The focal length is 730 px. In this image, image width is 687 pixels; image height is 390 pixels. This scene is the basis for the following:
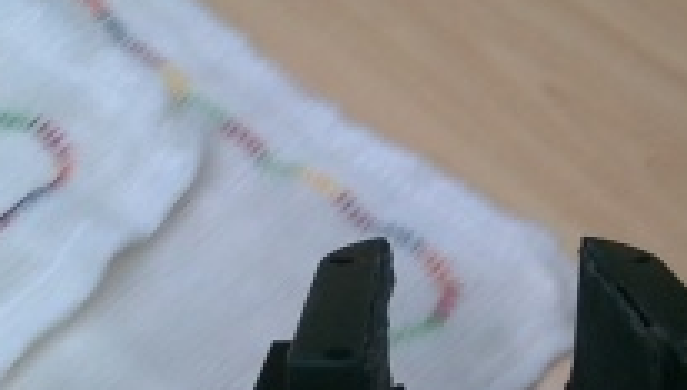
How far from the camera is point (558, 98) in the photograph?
0.737 feet

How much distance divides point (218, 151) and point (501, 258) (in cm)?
8.2

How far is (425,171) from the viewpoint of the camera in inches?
8.03

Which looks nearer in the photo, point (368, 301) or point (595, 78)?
point (368, 301)

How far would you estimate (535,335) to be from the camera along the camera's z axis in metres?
0.177

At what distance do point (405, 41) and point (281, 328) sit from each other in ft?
0.344

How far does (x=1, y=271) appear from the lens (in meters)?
0.177

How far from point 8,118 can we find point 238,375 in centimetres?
9.5

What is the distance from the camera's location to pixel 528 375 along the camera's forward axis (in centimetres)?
17.1

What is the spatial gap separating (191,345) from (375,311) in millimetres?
95

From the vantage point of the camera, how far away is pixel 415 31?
235mm

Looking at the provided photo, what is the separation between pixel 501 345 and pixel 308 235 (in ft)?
0.186

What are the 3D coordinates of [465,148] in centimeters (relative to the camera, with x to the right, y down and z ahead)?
(3.6, -1.3, 21.0)

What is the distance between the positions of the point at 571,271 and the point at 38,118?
14.8 cm

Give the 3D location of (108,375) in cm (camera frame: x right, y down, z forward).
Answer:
(-5.2, 4.0, 16.5)

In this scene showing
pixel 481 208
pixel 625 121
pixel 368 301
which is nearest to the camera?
pixel 368 301

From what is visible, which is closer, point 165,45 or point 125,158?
point 125,158

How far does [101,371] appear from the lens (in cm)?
16.5

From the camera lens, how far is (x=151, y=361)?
0.167m

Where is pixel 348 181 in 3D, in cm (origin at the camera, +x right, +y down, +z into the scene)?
(0.2, -0.3, 20.0)

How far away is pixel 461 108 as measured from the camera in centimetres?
21.9

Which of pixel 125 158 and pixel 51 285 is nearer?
pixel 51 285

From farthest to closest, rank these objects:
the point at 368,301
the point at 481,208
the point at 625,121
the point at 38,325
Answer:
the point at 625,121
the point at 481,208
the point at 38,325
the point at 368,301
